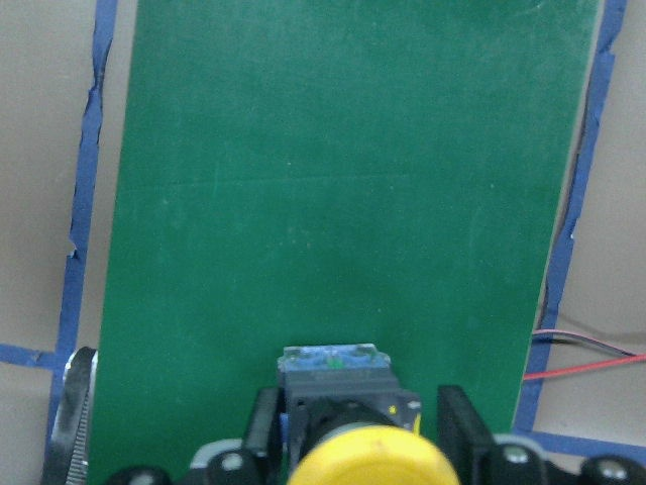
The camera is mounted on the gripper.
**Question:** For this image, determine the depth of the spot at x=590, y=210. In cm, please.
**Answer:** ~23 cm

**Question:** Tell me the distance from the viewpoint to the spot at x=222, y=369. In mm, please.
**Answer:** ~167 mm

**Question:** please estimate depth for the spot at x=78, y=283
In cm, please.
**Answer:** ~24 cm

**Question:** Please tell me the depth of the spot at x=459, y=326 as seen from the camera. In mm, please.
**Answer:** ~163 mm

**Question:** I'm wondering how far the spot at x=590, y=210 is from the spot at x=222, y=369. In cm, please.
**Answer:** ~19 cm

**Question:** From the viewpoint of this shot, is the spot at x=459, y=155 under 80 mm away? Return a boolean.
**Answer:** False

